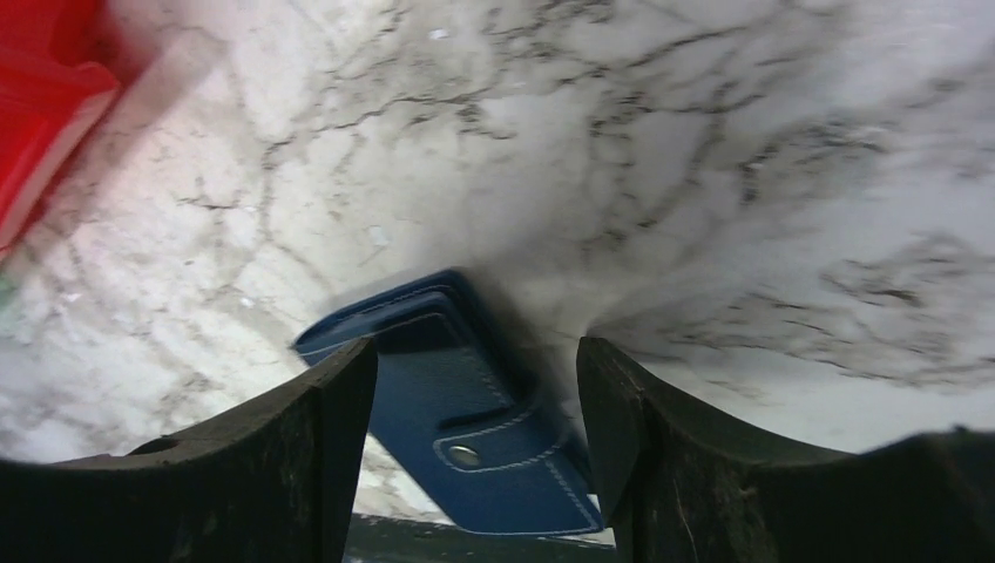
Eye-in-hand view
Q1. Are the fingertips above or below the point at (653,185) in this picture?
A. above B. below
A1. B. below

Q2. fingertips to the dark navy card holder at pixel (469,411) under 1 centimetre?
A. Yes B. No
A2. B. No

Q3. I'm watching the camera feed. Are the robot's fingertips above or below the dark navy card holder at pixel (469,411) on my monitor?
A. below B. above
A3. B. above

